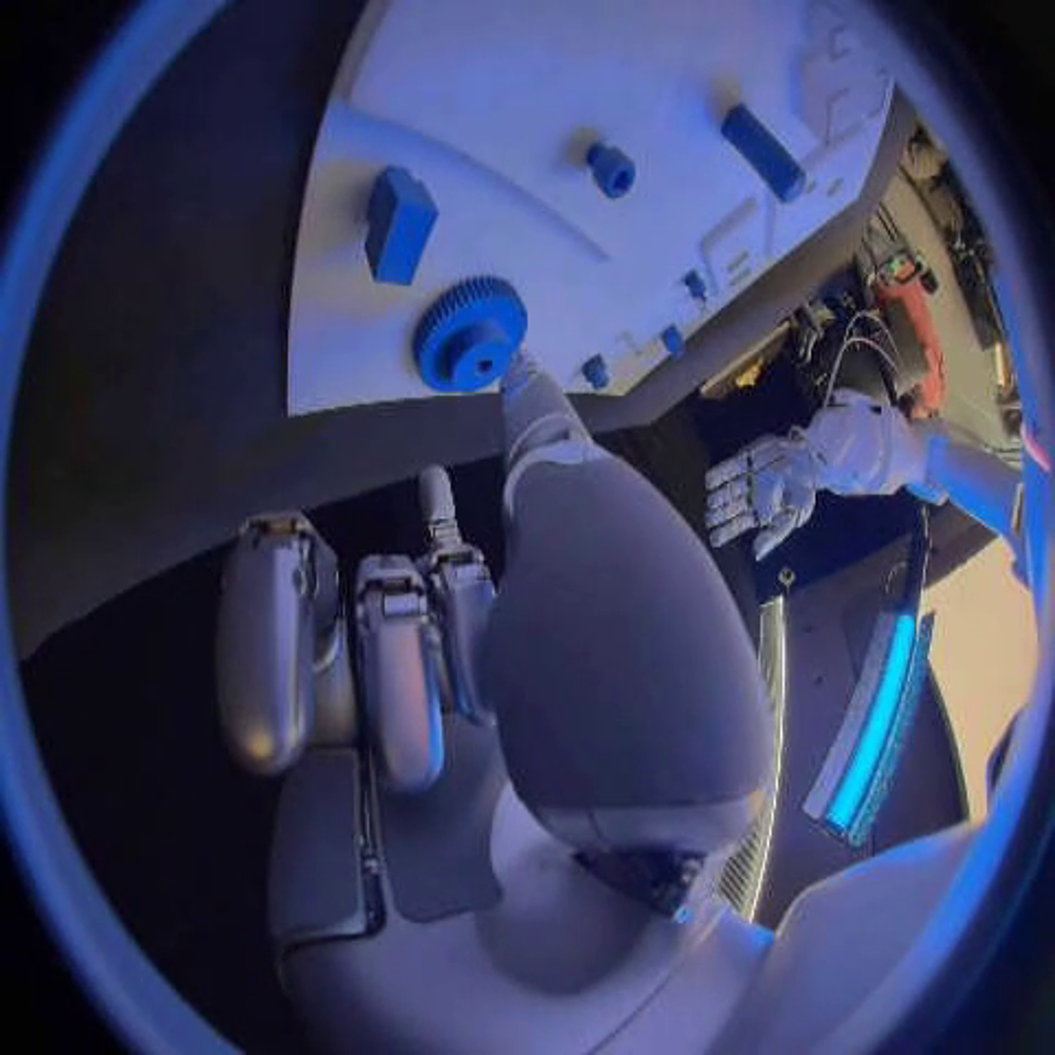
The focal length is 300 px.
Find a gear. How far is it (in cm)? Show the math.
Location: (469, 335)
Edges: (425, 383), (515, 293)
Size in the image = √((515 − 425)² + (383 − 293)²) = 127 px
Physical size ≈ 5.7 cm
Distance = focal length × physical size ÷ size in the image = 300 × 5.7 ÷ 127 = 13.5 cm
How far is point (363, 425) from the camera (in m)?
0.168
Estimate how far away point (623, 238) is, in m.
0.122
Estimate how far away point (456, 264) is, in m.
0.103
